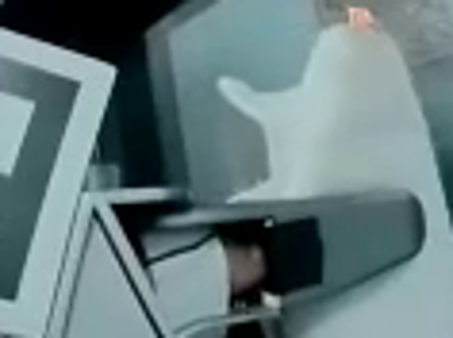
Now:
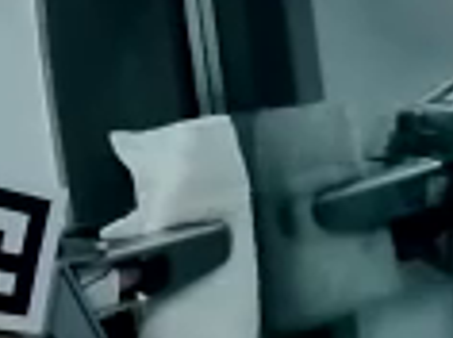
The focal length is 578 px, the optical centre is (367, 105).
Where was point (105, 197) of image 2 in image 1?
hidden
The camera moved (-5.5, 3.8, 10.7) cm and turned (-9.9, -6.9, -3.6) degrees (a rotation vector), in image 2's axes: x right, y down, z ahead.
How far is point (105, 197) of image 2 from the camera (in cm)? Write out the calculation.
Same point in image 1: hidden, so can't triangulate
Depth ~ 37.0 cm
